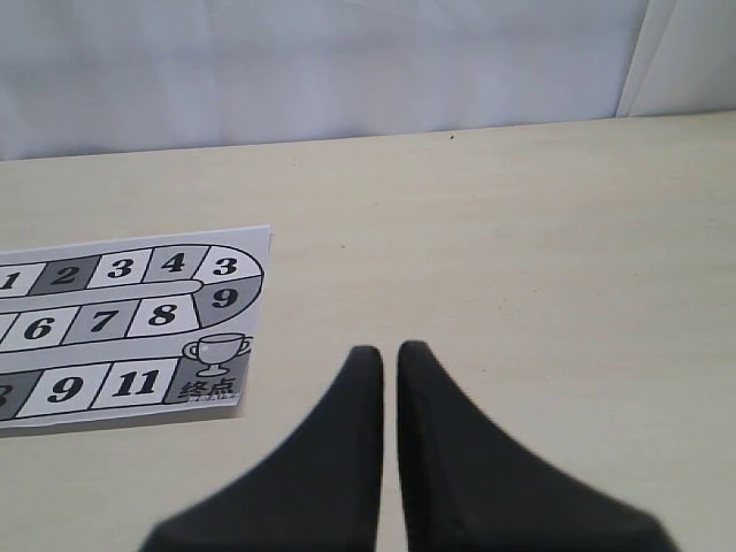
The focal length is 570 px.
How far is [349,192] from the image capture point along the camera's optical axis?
573 mm

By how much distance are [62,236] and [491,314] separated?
0.40 metres

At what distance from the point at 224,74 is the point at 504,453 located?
634 millimetres

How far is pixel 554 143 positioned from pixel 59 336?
1.699ft

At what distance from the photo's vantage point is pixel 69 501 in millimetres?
309

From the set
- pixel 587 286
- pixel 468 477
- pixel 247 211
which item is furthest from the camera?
pixel 247 211

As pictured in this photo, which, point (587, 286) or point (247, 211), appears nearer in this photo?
point (587, 286)

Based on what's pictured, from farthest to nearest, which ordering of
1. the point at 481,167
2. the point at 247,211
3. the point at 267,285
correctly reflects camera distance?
the point at 481,167
the point at 247,211
the point at 267,285

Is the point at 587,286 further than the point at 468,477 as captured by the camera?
Yes

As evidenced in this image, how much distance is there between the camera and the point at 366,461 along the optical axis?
71mm

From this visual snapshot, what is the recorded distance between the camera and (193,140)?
27.08 inches

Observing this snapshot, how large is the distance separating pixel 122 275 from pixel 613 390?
0.38 m

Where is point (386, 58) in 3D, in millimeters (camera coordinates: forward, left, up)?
(629, -22, 215)

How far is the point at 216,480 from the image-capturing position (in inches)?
12.34

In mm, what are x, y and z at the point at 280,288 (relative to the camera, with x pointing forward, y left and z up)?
(450, 69, -28)

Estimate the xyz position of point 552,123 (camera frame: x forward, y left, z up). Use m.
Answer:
(0.678, -0.221, 0.153)

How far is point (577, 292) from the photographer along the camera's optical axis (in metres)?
0.42

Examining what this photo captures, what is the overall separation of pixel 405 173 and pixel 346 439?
0.53 meters

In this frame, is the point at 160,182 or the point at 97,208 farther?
the point at 160,182

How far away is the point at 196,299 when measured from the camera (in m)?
0.44

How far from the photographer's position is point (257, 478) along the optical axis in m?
0.07

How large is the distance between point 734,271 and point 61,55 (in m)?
0.68

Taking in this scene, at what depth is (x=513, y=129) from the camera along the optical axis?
673 millimetres
